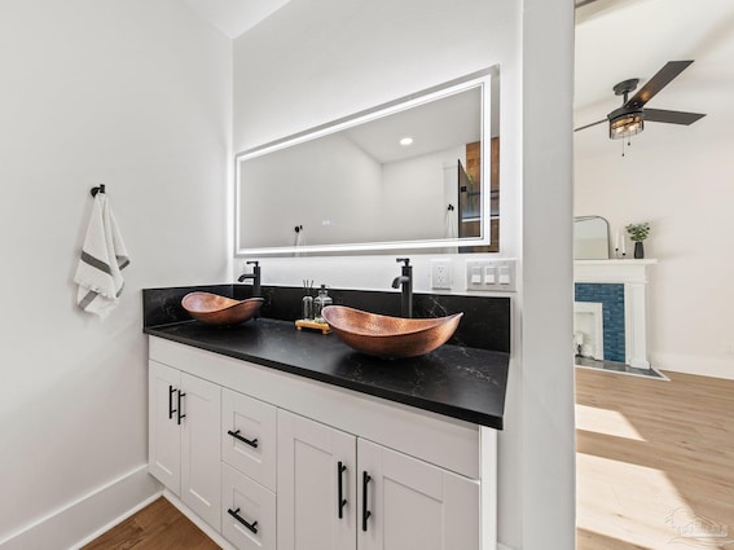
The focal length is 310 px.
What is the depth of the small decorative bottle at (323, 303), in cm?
147.9
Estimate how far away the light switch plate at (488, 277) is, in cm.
115.9
